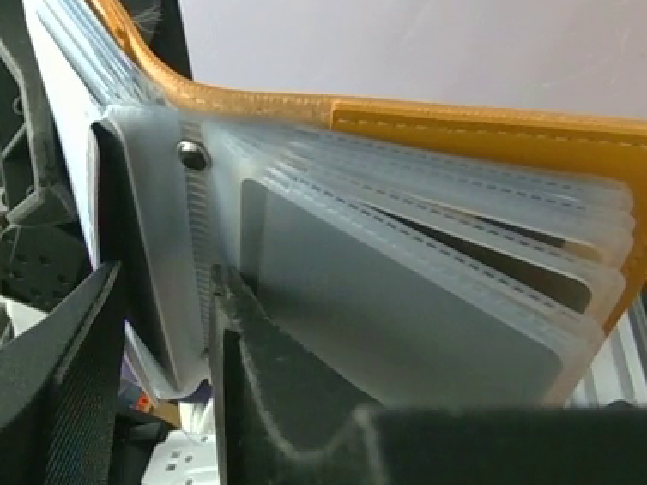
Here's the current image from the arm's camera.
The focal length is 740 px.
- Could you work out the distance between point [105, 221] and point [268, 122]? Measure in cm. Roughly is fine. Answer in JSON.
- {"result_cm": 4}
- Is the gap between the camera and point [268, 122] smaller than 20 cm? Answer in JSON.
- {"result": true}
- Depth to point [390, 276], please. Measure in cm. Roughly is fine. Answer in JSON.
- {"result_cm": 13}
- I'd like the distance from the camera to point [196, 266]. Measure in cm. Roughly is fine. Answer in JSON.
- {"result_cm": 15}
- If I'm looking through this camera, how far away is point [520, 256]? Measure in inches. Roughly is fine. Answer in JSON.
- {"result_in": 5}
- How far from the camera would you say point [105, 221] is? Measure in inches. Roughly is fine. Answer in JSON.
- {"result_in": 6}
